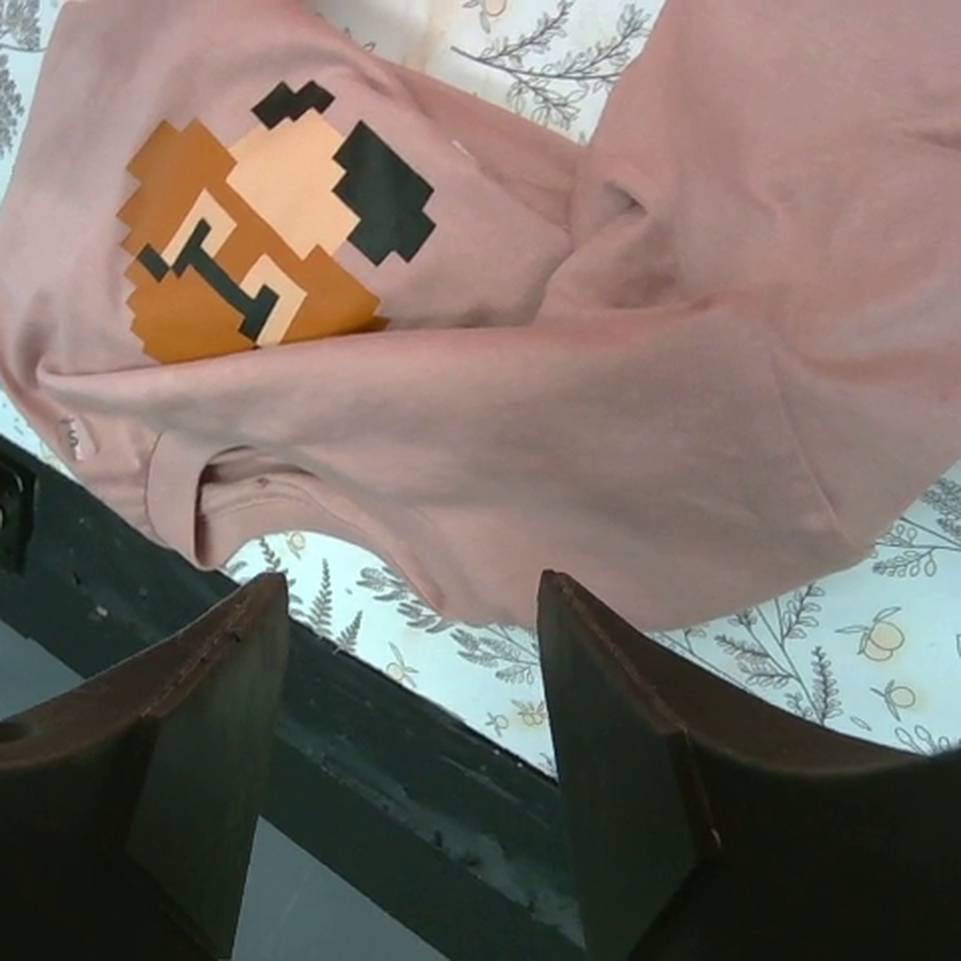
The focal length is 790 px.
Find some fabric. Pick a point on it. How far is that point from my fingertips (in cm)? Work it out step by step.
Where the fingertips would meet: pixel (411, 590), depth ≈ 14.9 cm
Fabric: pixel (775, 299), depth ≈ 18.2 cm
Ahead = object depth − fingertip depth = 18.2 − 14.9 = 3.3 cm
Right of the fingertips ≈ 8.4 cm
Down from the fingertips ≈ -6.3 cm
Distance = √(ahead² + right² + down²) = √(3.3² + 8.4² + (-6.3)²) = 11.0 cm
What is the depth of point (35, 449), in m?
0.443
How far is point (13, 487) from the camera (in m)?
0.457
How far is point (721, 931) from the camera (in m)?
0.065
